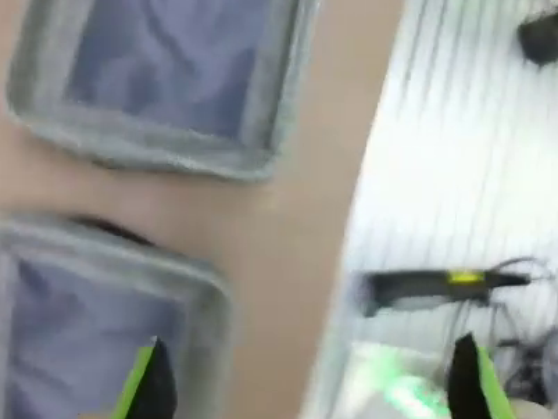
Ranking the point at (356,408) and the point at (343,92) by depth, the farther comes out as the point at (356,408).
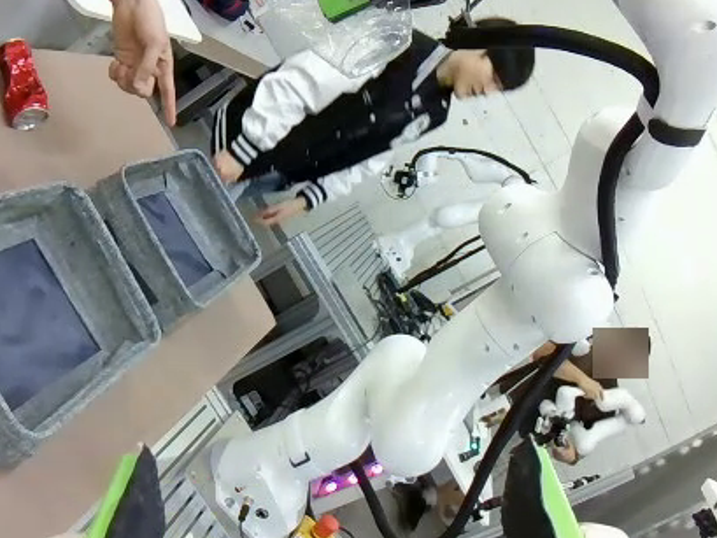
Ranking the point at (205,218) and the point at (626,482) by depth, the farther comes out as the point at (626,482).
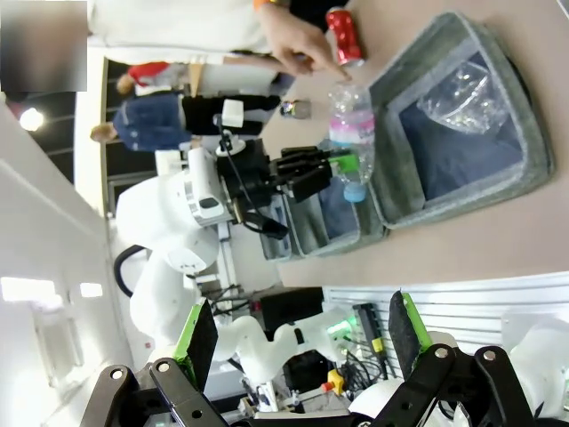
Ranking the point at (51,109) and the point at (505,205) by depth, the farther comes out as the point at (51,109).
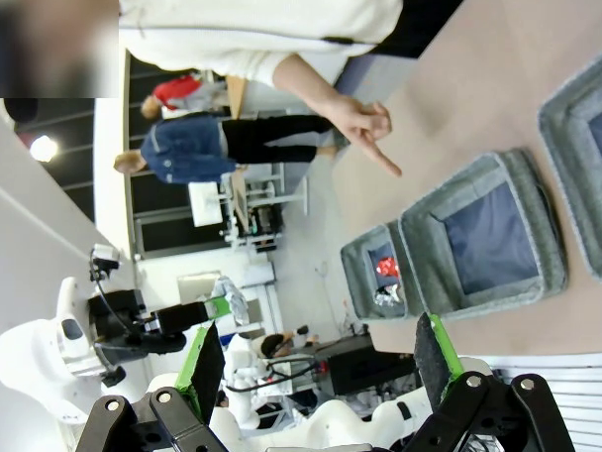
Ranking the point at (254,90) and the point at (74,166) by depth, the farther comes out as the point at (74,166).
